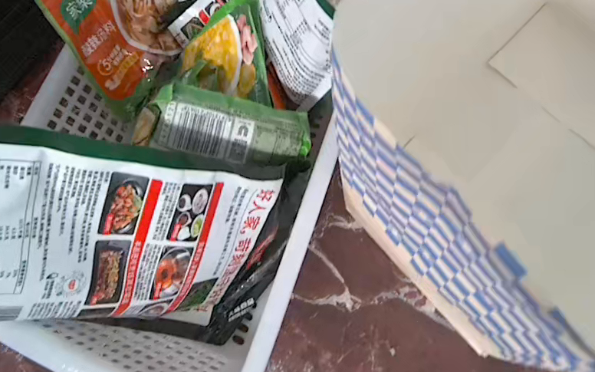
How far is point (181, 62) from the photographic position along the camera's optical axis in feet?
1.606

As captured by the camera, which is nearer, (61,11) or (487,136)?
(61,11)

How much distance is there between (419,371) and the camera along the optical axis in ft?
1.408

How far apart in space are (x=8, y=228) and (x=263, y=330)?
0.167 meters

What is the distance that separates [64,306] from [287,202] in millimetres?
165

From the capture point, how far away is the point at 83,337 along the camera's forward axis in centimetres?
40.9

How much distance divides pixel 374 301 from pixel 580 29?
12.07 inches

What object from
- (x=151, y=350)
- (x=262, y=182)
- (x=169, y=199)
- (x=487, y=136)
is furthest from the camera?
(x=487, y=136)

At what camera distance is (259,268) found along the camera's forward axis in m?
0.459

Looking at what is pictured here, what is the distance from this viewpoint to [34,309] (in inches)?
13.64

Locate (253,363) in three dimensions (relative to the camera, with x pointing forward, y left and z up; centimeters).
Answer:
(35.3, 2.8, -10.5)

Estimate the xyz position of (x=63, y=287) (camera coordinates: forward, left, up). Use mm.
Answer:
(342, 149, -58)

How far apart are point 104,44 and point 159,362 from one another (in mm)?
263

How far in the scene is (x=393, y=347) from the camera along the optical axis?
0.439 metres

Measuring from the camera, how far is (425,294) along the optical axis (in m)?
0.440

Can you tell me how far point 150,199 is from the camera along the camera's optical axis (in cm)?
34.5

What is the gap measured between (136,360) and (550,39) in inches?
17.43

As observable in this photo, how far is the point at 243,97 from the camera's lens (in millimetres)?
430

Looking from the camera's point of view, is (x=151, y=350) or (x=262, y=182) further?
(x=151, y=350)

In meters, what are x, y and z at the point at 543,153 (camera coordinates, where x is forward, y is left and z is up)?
(0.451, -0.217, 0.029)

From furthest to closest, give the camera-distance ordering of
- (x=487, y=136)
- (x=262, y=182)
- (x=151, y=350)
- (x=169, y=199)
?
1. (x=487, y=136)
2. (x=151, y=350)
3. (x=262, y=182)
4. (x=169, y=199)

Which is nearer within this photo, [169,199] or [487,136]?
[169,199]

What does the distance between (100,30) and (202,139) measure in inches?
7.40
